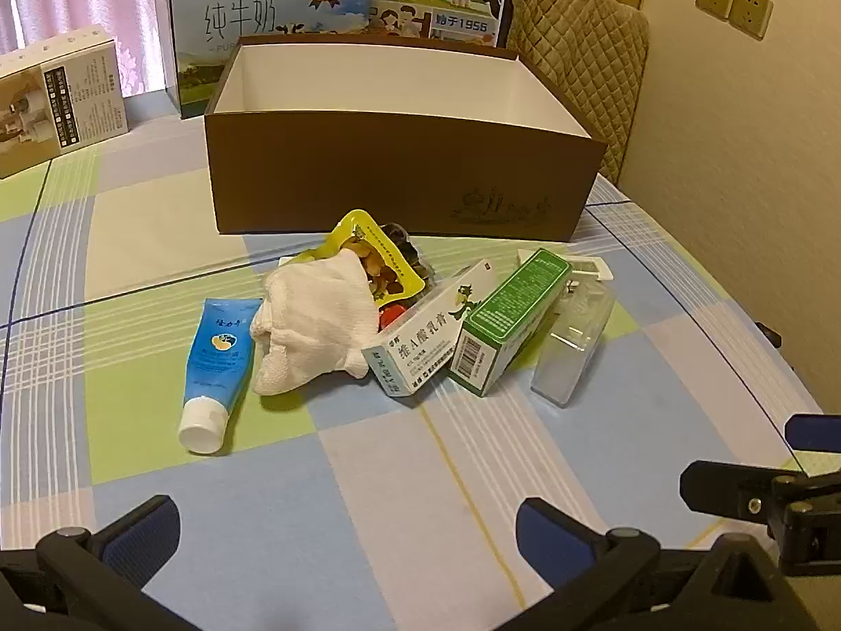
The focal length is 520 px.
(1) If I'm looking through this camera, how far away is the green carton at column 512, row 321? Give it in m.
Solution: 0.312 m
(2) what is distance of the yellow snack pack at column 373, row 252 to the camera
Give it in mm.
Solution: 367 mm
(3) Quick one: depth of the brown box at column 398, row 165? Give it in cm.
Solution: 39.4 cm
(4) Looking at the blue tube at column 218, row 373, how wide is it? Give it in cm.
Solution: 4.0 cm
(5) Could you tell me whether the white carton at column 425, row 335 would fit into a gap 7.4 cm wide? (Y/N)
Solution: Y
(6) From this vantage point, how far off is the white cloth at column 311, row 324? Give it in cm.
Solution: 30.5 cm
